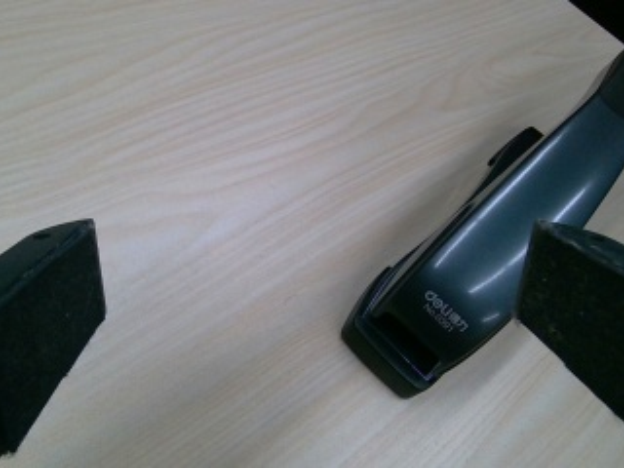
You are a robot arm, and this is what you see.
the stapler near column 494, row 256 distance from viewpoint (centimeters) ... 18.7
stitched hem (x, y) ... not in view
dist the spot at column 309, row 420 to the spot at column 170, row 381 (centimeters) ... 6.3
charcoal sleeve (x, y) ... not in view
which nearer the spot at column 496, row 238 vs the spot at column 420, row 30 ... spot at column 496, row 238
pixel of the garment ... not in this picture
